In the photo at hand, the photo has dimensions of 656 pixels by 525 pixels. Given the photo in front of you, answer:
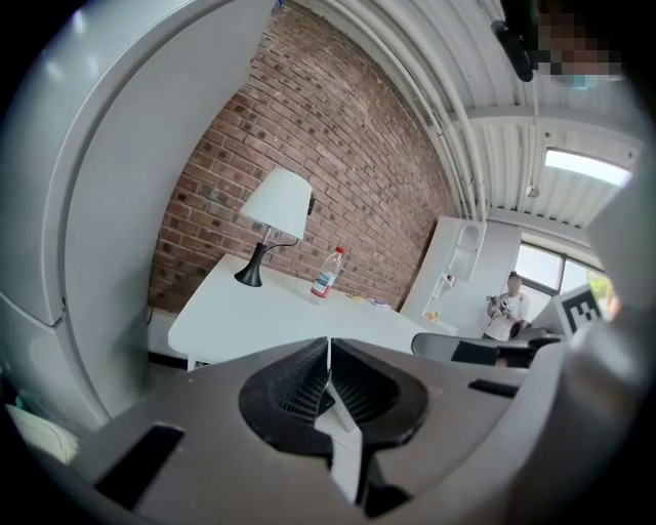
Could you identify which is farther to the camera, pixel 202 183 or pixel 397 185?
pixel 397 185

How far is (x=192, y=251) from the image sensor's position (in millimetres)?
578

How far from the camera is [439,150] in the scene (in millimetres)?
1322

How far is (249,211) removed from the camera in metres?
0.379

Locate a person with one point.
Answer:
(509,305)

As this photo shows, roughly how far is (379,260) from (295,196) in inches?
40.89

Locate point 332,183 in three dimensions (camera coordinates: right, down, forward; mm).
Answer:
(30, -465, 861)

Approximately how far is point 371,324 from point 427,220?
5.184 feet

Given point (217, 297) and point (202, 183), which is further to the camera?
point (202, 183)

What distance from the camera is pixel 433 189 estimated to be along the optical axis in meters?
1.500

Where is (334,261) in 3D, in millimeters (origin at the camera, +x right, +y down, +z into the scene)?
(26, 2, 559)

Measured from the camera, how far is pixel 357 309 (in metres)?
0.763

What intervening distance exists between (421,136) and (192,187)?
75.23 inches

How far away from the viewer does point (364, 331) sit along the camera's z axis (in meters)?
0.511

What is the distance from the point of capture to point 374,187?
1.035 m

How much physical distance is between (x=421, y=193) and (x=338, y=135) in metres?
1.095

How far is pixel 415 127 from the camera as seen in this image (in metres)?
1.087

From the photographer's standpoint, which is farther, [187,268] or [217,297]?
[187,268]
